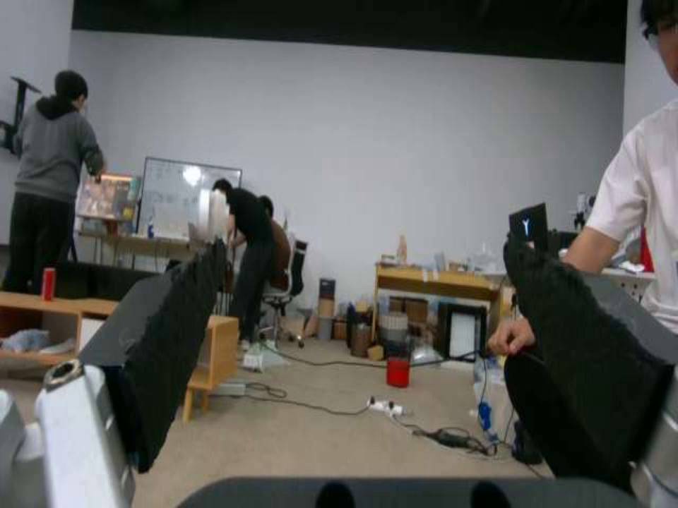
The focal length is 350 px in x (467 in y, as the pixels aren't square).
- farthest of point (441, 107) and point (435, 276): Point (441, 107)
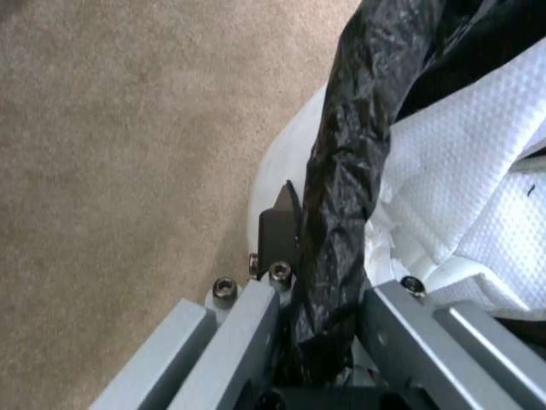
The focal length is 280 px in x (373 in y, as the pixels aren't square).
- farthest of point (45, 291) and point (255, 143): Point (255, 143)
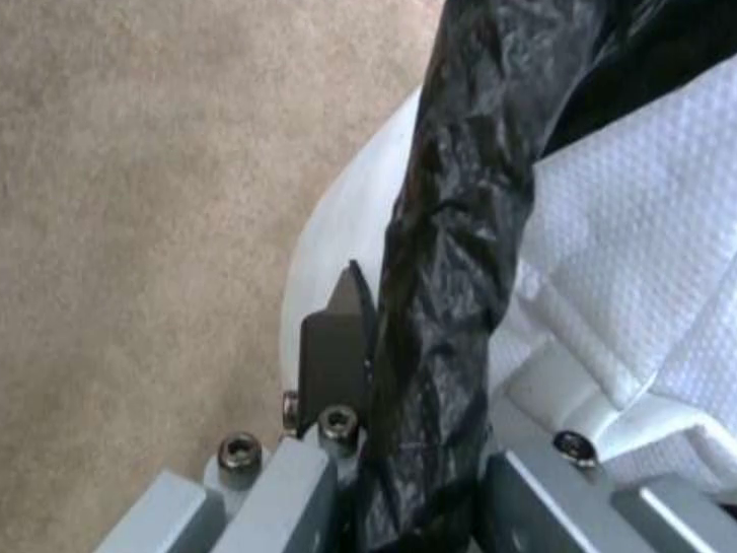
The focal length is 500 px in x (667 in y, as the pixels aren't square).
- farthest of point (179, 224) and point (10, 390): Point (179, 224)
